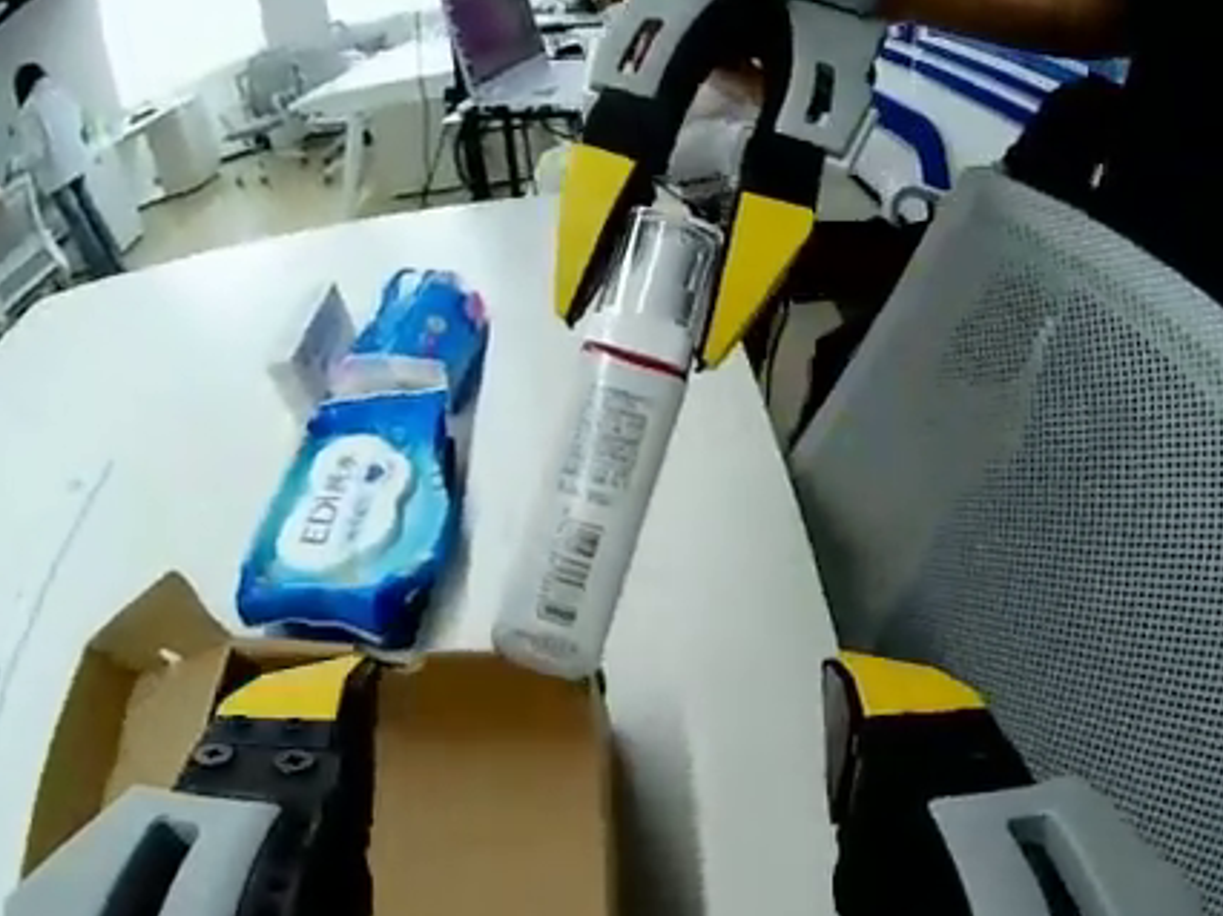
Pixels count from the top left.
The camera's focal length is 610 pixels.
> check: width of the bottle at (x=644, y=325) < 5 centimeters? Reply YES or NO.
YES
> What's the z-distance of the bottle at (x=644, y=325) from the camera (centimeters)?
It's 14.5 centimeters away.
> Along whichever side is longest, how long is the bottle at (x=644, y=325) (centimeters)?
around 12.0 centimeters
